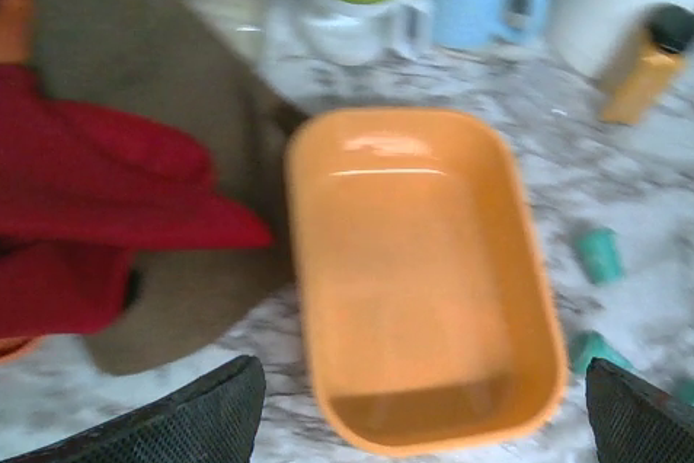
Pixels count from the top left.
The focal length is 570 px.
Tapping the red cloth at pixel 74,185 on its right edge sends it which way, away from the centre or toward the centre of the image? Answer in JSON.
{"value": "away from the centre"}
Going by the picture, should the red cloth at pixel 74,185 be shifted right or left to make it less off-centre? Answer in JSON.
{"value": "right"}
